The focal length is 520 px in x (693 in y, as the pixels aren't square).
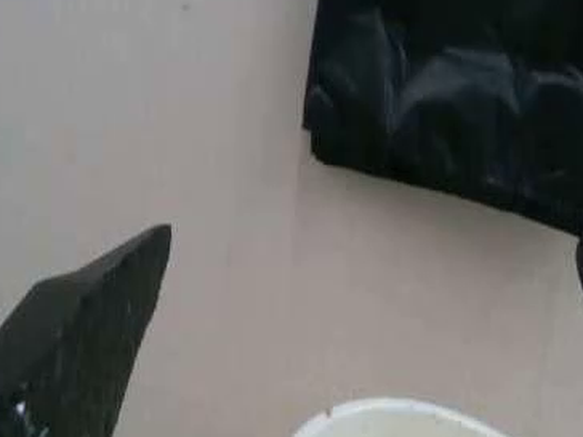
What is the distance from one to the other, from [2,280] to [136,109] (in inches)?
7.91

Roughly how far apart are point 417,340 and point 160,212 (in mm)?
301

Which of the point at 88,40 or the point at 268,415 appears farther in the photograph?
the point at 268,415

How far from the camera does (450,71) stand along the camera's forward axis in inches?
19.00

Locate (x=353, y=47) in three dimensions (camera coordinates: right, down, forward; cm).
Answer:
(6.0, -12.0, 49.0)

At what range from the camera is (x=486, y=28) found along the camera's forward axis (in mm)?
471

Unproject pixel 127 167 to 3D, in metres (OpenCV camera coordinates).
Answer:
(-0.163, -0.037, 0.539)

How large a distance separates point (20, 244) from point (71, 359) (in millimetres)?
524

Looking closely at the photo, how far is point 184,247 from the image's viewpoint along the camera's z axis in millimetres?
557

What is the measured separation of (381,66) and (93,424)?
43.2 centimetres

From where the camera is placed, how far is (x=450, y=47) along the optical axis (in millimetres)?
479

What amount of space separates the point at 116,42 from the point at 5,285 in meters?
0.228

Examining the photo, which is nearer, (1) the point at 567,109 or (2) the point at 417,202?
(1) the point at 567,109

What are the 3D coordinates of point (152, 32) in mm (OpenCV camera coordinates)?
(-130, -132, 513)

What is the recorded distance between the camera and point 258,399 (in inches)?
23.45

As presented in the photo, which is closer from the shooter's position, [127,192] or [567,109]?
[567,109]

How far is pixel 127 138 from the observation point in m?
0.533

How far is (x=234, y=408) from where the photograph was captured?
598 millimetres

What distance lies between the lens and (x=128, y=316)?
0.110 metres

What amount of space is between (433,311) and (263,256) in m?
0.197

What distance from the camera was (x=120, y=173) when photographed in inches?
21.30
